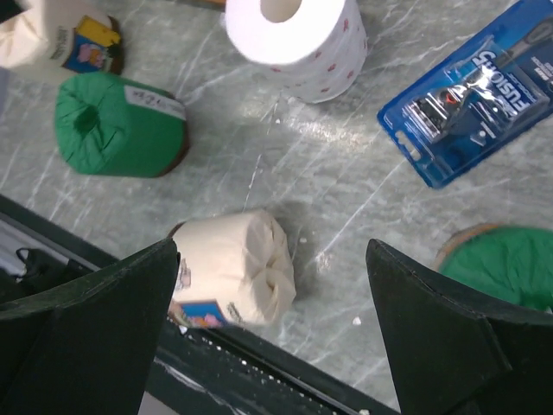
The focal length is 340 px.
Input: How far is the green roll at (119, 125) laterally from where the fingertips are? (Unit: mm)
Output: left: 165 mm
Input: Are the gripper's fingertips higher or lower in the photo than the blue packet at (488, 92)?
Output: lower
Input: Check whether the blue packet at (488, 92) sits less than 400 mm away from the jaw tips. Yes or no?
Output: yes
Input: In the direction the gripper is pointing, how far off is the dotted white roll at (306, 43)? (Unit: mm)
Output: approximately 190 mm
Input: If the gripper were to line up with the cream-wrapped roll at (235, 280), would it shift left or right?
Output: left
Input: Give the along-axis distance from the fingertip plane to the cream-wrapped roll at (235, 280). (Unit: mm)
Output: approximately 62 mm
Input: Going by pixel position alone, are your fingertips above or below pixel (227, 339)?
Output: above
